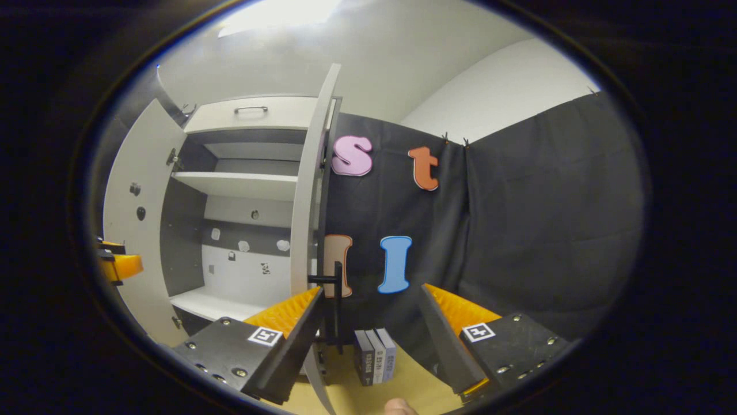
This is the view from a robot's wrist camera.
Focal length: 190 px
**Question:** Give me the range from the camera to the point at (221, 174). Report lengths in centimetres. No need to be exact. Just the number.
**Answer:** 35

**Question:** what depth is the point at (327, 155) at
Report lengths in centimetres. No need to be exact. Just the number.
**Answer:** 41

**Question:** i need the depth for the point at (378, 161)
Report lengths in centimetres. No need to be exact. Just the number.
**Answer:** 81

**Question:** How much deeper does the point at (396, 72) sit in the image than the point at (247, 246)? Report lengths in centimetres. No need to be exact. Just the number.
**Answer:** 53

